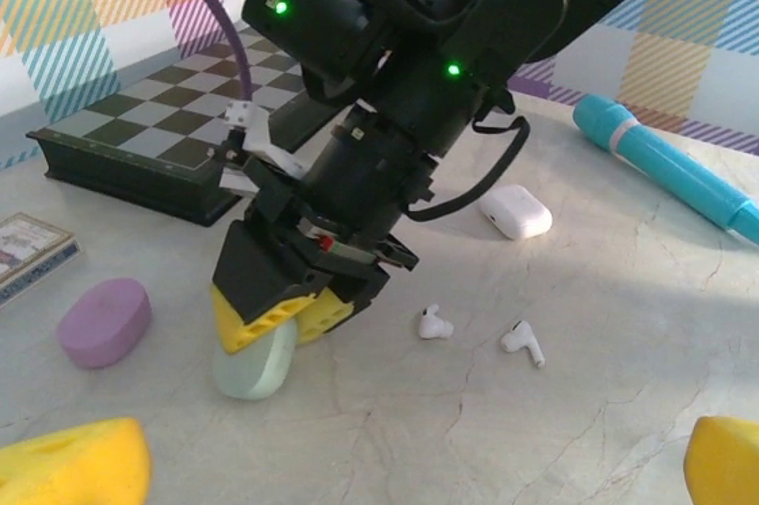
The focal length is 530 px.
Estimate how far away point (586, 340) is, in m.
0.356
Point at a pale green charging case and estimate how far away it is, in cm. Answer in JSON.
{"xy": [254, 360], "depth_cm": 29.8}
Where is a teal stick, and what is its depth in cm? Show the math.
Pixel: (678, 172)
Edges: (666, 190), (689, 157)
Apparent span = sqrt((689 - 666)^2 + (190 - 157)^2) = 40 px
Real span: about 3.6 cm
Depth = focal length * real span / apparent span = 530 * 3.6 / 40 = 47.7 cm
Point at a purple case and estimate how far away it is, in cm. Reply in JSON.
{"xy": [103, 322], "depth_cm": 31.8}
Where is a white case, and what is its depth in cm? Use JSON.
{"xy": [515, 211], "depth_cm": 42.8}
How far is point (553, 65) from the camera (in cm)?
70.6
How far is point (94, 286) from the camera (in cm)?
34.2
